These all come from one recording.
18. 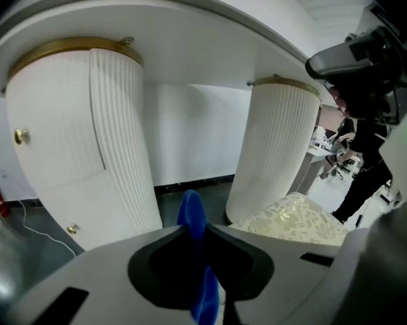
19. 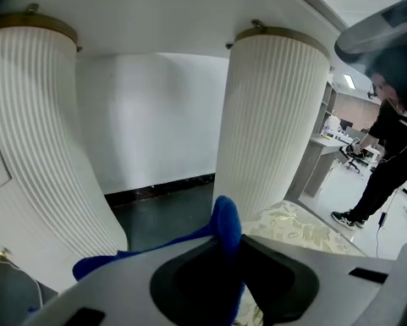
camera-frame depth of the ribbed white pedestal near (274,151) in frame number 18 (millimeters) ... 368
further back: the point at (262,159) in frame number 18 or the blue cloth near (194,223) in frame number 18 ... point at (262,159) in frame number 18
